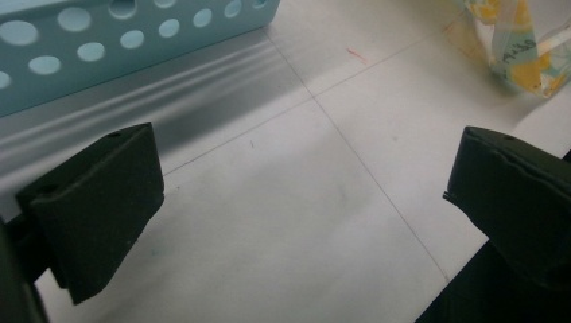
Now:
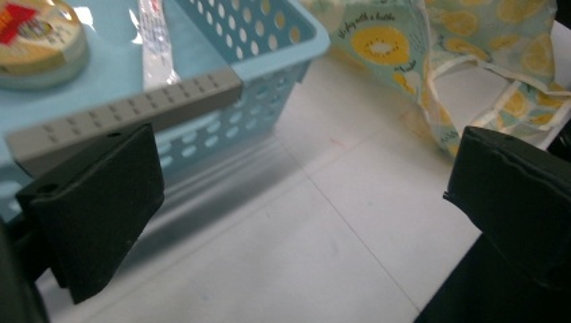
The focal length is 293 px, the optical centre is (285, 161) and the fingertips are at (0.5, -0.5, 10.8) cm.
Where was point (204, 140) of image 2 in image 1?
[156, 23]
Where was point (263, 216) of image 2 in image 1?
[245, 144]
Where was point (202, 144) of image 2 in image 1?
[155, 31]
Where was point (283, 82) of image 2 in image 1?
out of view
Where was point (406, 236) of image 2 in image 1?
[439, 183]
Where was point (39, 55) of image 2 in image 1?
out of view
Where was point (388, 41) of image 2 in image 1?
out of view
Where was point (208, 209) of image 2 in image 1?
[168, 130]
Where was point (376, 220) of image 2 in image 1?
[401, 160]
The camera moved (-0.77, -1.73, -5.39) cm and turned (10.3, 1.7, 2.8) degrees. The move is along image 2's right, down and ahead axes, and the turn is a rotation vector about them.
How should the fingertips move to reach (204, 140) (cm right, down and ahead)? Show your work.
Match in image 1: (156, 23)
Lens distortion: small
With the camera's turn undone = (156, 23) rotated by (-10.3, -1.7, -2.8) degrees = (149, 88)
Shift in x = 149 - 204 = -55 px
Pixels from centre = 149 - 285 = -136 px
Depth = (focal length × move right - pixels from centre × move ahead) / shift = (293 × (-0.77) - (-136) × (-5.39)) / (-55) = (-225.61 - 733.04) / (-55) = -958.65 / (-55) = 17.4 cm
Right of the camera = (x - centre x) × depth / focal length = (204 - 285) × 17.4 / 293 = -4.8 cm
Down from the camera = (y - centre y) × depth / focal length = (140 - 161) × 17.4 / 293 = -1.2 cm
Offset = (right, down, depth) - fingertips = (-4.8, -1.2, 17.4) - (0.5, -0.5, 10.8) = (-5.3, -0.7, 6.6) cm
Between the fingers? no
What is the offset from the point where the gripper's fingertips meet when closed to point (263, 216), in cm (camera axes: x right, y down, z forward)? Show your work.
Match in image 1: (245, 144)
Lens distortion: small
With the camera's turn undone = (245, 144) rotated by (-10.3, -1.7, -2.8) degrees = (236, 199)
Shift in x = 236 - 263 = -27 px
Pixels from centre = 236 - 285 = -49 px
Depth = (focal length × move right - pixels from centre × move ahead) / shift = (293 × (-0.77) - (-49) × (-5.39)) / (-27) = (-225.61 - 264.11) / (-27) = -489.72 / (-27) = 18.1 cm
Right of the camera = (x - centre x) × depth / focal length = (263 - 285) × 18.1 / 293 = -1.4 cm
Down from the camera = (y - centre y) × depth / focal length = (216 - 161) × 18.1 / 293 = 3.4 cm
Offset = (right, down, depth) - fingertips = (-1.4, 3.4, 18.1) - (0.5, -0.5, 10.8) = (-1.9, 3.9, 7.3) cm
Between the fingers? no
